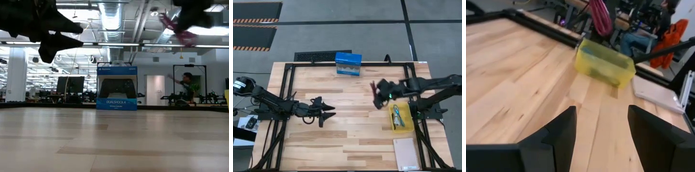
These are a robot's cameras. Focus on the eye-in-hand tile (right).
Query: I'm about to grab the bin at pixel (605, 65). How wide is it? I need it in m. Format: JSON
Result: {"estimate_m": 0.183}
